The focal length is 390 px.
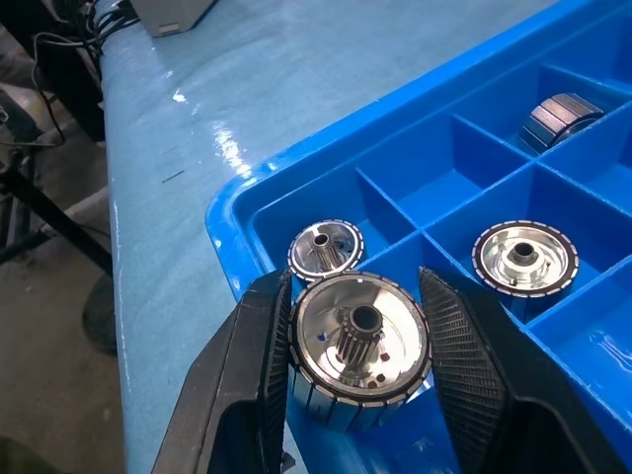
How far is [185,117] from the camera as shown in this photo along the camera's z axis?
34.3cm

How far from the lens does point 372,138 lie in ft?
0.558

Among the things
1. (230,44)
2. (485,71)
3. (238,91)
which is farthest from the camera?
(230,44)

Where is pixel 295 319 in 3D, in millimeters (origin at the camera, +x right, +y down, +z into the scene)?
(-4, 21, 100)

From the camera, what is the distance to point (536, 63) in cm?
18.6

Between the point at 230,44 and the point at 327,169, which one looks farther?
the point at 230,44

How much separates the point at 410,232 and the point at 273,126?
0.174 metres

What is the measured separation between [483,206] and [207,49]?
375 mm

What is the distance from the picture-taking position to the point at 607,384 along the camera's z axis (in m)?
0.131

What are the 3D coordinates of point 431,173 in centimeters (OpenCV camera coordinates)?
(6.1, -3.2, 19.7)

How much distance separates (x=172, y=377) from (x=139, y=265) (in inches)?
3.28

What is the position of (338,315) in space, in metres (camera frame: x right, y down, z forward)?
(0.007, 0.020, 0.101)

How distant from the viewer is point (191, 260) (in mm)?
225

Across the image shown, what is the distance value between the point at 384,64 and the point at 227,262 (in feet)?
0.767

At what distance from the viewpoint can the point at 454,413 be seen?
8.3 cm

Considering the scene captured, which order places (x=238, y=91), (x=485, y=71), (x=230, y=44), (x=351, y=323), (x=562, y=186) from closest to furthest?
(x=351, y=323)
(x=562, y=186)
(x=485, y=71)
(x=238, y=91)
(x=230, y=44)

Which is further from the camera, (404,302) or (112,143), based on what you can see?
(112,143)

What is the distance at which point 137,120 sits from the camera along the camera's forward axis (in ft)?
1.196

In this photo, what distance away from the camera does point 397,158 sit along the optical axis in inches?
7.16

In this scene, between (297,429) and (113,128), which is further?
(113,128)

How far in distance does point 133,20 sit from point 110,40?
47 mm

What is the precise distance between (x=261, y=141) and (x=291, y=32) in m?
0.175

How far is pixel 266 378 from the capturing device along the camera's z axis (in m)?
0.068
